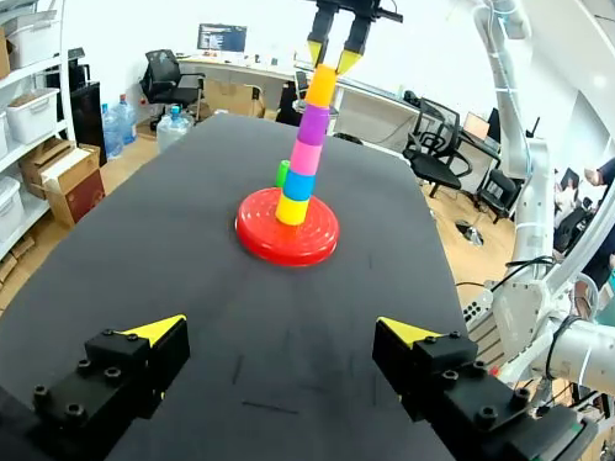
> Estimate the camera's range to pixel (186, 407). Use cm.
19.7 cm.
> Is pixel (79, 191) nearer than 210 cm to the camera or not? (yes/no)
Yes.
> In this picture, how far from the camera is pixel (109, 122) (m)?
1.857 m.
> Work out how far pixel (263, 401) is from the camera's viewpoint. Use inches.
8.9 in.
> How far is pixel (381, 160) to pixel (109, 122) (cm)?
258.4 cm.
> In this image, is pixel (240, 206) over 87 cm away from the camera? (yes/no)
No.
